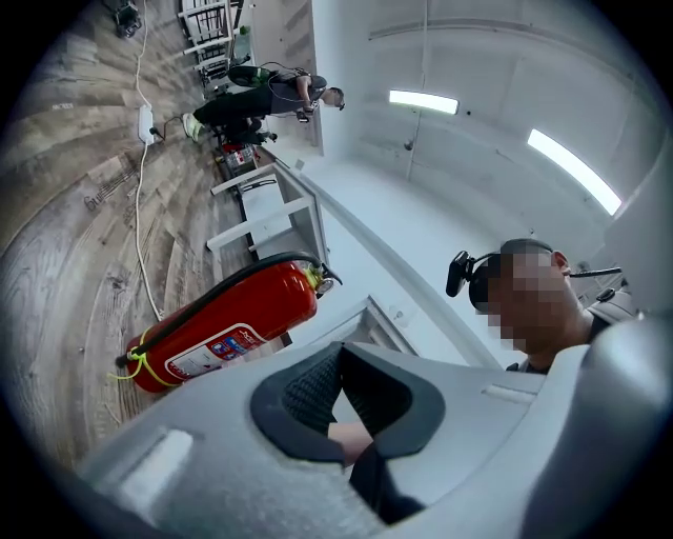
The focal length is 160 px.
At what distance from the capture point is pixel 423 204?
223.8 centimetres

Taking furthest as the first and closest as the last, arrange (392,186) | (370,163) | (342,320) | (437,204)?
(370,163)
(392,186)
(437,204)
(342,320)

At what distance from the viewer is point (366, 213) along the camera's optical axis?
2.147 meters

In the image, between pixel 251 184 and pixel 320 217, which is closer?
pixel 320 217

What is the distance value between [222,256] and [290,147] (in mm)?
5106

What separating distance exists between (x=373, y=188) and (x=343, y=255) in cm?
145.3

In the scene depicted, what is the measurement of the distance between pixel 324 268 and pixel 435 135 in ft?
9.842

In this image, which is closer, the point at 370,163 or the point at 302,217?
the point at 302,217

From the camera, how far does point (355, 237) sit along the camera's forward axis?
206.4cm

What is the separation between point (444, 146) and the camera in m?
1.847

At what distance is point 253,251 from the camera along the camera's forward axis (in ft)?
6.534

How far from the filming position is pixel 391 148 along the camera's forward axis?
2.658 m

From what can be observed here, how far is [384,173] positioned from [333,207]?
144.7 centimetres

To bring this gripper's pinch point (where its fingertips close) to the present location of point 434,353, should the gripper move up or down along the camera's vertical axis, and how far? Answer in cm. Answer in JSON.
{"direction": "down", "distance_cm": 72.4}

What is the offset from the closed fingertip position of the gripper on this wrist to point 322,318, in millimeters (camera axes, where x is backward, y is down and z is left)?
(-1347, 440, 169)

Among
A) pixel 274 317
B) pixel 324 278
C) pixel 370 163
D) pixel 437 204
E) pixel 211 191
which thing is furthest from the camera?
pixel 370 163

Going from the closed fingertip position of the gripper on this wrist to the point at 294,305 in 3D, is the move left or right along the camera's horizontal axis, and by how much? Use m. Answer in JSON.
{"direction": "left", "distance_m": 0.076}

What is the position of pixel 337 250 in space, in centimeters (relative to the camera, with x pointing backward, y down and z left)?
(-194.9, -20.0, 2.9)

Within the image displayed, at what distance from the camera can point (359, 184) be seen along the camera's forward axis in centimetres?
263.0

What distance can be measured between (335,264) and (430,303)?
3.616 feet

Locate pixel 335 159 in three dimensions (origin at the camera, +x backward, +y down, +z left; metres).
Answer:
(-3.433, -2.579, 0.083)

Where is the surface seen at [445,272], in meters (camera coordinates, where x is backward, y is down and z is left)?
(-1.536, 0.064, -1.141)

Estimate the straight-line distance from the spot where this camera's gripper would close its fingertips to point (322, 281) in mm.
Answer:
179

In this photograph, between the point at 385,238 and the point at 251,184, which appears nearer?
the point at 385,238

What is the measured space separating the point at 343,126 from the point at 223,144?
255.8 centimetres

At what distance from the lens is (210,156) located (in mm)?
1612

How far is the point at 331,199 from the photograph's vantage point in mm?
2457
